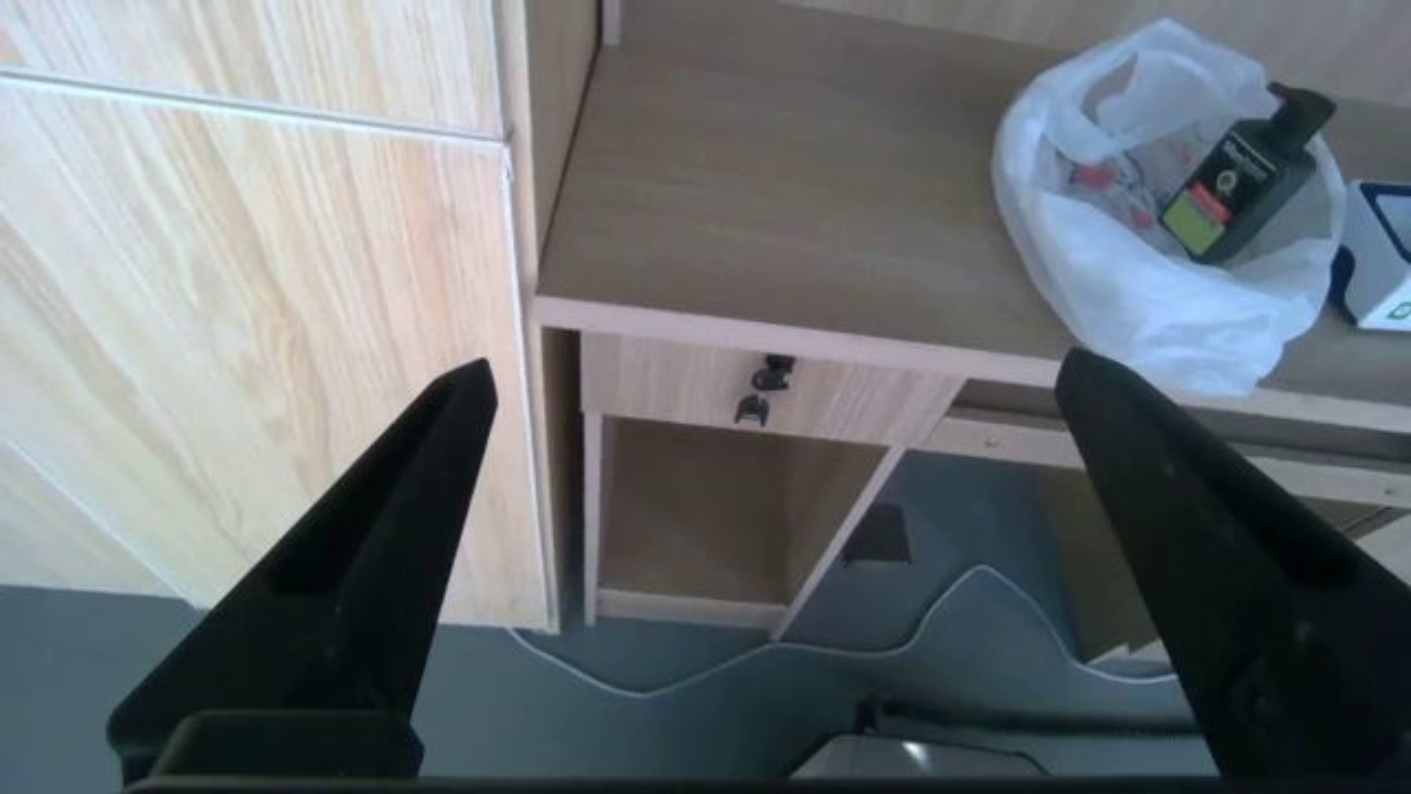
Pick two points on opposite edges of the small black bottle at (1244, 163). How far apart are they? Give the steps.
Real size ≈ 6.9 cm
Edges: (1219, 140), (1286, 201)
Apparent size = √((1286 − 1219)² + (201 − 140)²) = 91 px
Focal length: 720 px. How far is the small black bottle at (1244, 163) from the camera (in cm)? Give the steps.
Depth = focal length × real size / apparent size = 720 × 6.9 / 91 = 54.6 cm
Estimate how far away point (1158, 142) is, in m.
0.646
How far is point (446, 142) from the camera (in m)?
0.384
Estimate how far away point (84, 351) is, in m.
0.530
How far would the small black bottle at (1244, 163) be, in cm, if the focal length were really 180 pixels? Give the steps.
Depth = focal length × real size / apparent size = 180 × 6.9 / 91 = 13.6 cm
